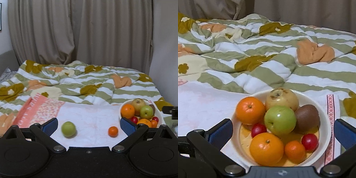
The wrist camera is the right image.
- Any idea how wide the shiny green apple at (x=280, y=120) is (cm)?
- 5.5cm
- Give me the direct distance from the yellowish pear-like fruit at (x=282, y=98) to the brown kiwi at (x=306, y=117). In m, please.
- 0.059m
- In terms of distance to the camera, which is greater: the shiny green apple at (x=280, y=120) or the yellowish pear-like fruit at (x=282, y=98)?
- the yellowish pear-like fruit
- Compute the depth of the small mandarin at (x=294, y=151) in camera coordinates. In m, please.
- 0.266m
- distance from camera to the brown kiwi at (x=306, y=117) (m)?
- 0.308m
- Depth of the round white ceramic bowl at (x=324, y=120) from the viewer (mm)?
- 324mm
